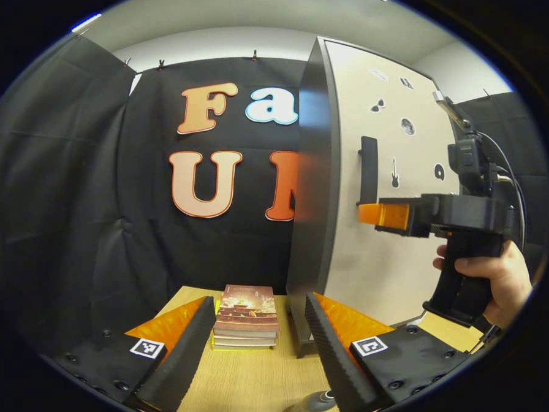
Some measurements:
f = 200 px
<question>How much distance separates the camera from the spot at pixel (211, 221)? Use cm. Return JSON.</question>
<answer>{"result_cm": 77}</answer>
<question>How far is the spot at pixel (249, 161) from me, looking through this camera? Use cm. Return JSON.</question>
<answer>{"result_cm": 77}</answer>
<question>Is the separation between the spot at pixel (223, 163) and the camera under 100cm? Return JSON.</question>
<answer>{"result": true}</answer>
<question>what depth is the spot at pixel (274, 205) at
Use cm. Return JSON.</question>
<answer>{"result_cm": 77}</answer>
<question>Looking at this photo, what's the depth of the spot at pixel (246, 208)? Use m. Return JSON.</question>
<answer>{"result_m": 0.78}</answer>
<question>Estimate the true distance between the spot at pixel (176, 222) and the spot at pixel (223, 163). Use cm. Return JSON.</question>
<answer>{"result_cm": 35}</answer>
